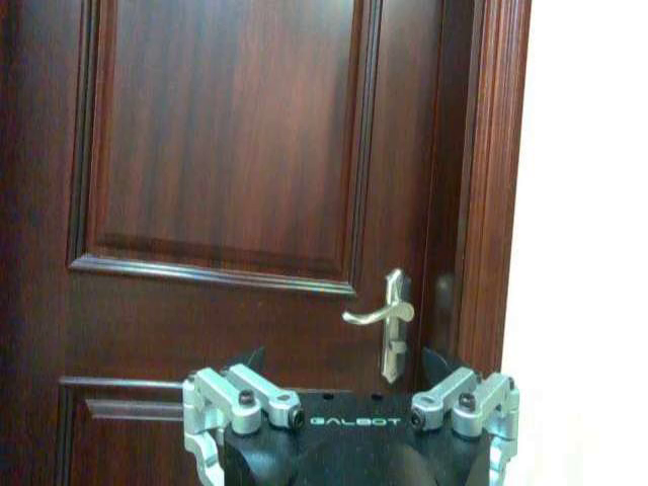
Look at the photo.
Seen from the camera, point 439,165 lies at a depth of 21 inches.
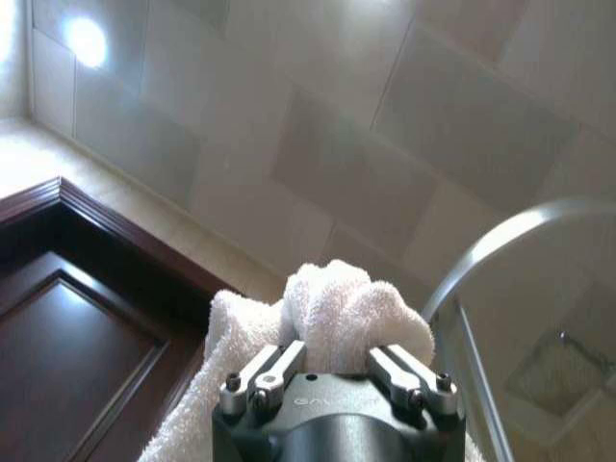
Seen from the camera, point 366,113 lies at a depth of 44 inches.
